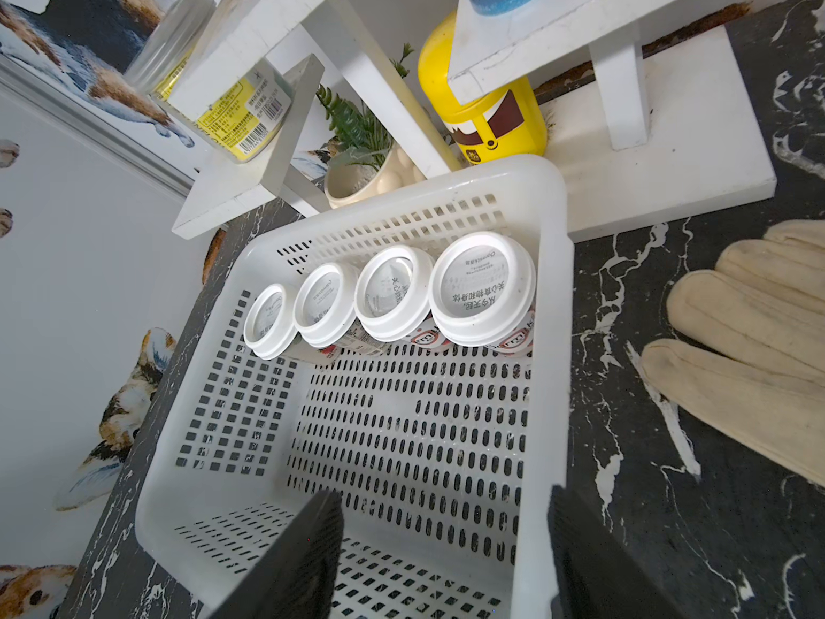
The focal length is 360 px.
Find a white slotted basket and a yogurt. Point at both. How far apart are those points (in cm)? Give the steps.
White slotted basket: pixel (434, 437), depth ≈ 29.0 cm
Yogurt: pixel (484, 272), depth ≈ 23.5 cm
Difference across the image ≈ 12.4 cm
Depth difference = 29.0 − 23.5 = 5.5 cm
Distance = √(difference across the image² + depth difference²) = √(12.4² + 5.5²) = 13.6 cm
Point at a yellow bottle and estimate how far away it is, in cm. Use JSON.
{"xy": [498, 127], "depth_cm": 28.4}
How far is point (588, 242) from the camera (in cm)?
29.0
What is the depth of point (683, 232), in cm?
25.4
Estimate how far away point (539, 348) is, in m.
0.166
